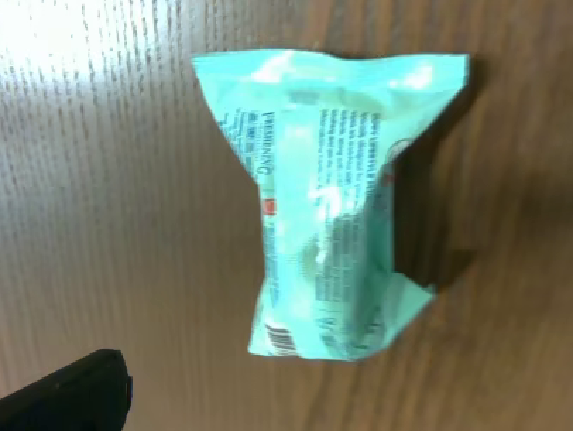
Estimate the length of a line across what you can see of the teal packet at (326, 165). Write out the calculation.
True size ~ 10.4 cm
Endpoints: (320, 357), (330, 55)
Size in the image = sqrt((330 - 320)**2 + (357 - 55)**2) = 302 px
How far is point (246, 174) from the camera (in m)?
0.184
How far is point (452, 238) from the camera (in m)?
0.194
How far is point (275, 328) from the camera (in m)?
0.164
